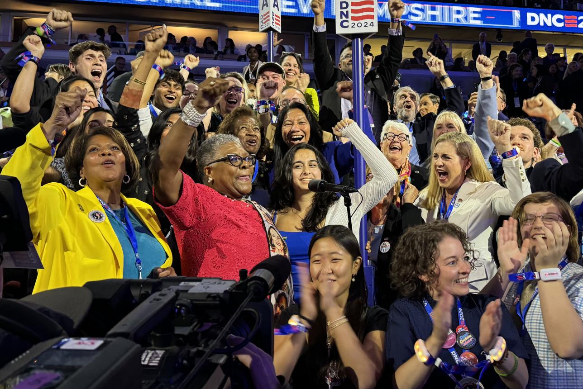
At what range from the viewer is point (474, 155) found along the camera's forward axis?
3.21 metres

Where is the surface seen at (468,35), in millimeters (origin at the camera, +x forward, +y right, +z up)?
(19734, 6096, 5487)

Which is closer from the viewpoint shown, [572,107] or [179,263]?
[179,263]

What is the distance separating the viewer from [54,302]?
1.07m

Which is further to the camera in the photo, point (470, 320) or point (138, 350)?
point (470, 320)

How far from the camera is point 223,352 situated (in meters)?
1.09

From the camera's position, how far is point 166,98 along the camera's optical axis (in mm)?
4449

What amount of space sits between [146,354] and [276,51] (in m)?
13.0

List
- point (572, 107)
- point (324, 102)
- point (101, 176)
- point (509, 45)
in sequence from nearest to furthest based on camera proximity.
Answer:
point (101, 176) → point (572, 107) → point (324, 102) → point (509, 45)

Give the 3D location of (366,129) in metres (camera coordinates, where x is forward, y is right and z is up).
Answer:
(3.49, 0.46, 0.40)

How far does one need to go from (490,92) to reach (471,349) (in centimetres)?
258

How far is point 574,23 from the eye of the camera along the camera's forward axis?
17.2 meters

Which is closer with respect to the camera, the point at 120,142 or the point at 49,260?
the point at 49,260

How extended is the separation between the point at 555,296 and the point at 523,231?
348mm

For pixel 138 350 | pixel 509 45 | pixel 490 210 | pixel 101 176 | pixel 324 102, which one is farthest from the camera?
pixel 509 45

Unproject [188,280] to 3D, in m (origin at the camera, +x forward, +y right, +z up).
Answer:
(1.19, -0.21, -0.18)

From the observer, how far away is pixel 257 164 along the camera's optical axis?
3.41 metres

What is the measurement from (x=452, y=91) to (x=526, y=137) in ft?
5.31

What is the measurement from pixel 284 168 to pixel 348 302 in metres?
1.06

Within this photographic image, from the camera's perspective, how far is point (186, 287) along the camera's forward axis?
1.14m

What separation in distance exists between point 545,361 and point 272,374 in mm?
1361

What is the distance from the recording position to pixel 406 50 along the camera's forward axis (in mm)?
20141

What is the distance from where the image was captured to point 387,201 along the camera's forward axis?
130 inches
